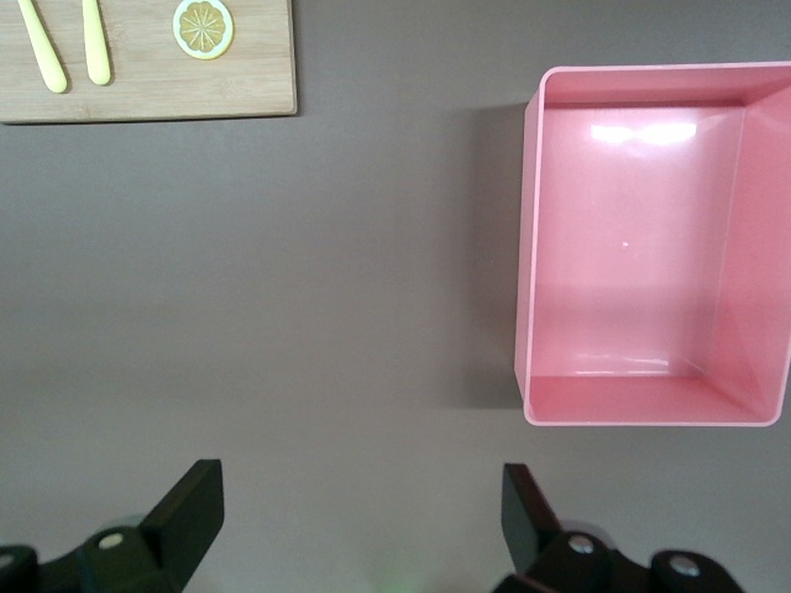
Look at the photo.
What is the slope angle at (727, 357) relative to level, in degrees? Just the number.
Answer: 88
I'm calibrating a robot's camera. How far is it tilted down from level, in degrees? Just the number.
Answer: 78
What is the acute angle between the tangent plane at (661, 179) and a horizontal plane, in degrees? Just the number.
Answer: 1
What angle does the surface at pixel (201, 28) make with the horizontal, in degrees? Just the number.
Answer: 2
